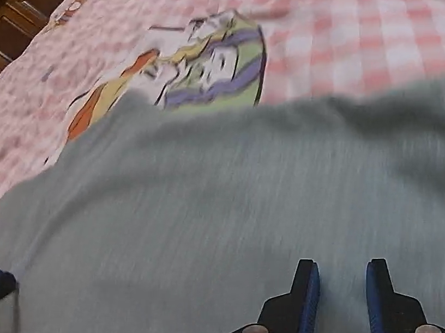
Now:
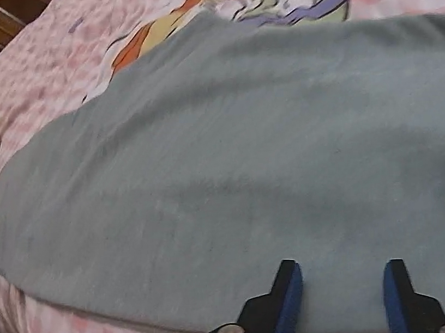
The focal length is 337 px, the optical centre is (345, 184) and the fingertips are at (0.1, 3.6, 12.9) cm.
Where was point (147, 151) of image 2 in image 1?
[79, 238]
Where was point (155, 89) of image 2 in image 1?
[87, 174]
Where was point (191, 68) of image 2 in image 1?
[113, 156]
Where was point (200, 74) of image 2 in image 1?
[119, 164]
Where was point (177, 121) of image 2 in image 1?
[103, 210]
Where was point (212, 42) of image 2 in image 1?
[130, 129]
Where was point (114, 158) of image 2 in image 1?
[58, 236]
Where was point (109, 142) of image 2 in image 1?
[55, 221]
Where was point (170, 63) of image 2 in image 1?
[100, 147]
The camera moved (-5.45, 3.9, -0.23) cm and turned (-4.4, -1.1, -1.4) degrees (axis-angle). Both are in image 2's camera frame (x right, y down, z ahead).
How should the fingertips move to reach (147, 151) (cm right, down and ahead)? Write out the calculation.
Same point in image 1: (79, 238)
Lens distortion: too large to triangulate
Estimated depth ≈ 17.7 cm
Right of the camera ≈ -11.9 cm
Down from the camera ≈ -2.0 cm
From the fingertips = (right, down, depth) − fingertips = (-11.9, -2.0, 17.7) − (0.1, 3.6, 12.9) = (-12.0, -5.6, 4.8) cm
If I closed now, would that point be between the fingertips? no
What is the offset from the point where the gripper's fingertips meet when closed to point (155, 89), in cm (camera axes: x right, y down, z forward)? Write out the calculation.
Same point in image 1: (87, 174)
Lens distortion: too large to triangulate
Estimated depth ≈ 19.9 cm
Right of the camera ≈ -13.1 cm
Down from the camera ≈ -6.6 cm
From the fingertips = (right, down, depth) − fingertips = (-13.1, -6.6, 19.9) − (0.1, 3.6, 12.9) = (-13.2, -10.2, 7.0) cm
If I closed now, would that point be between the fingertips? no
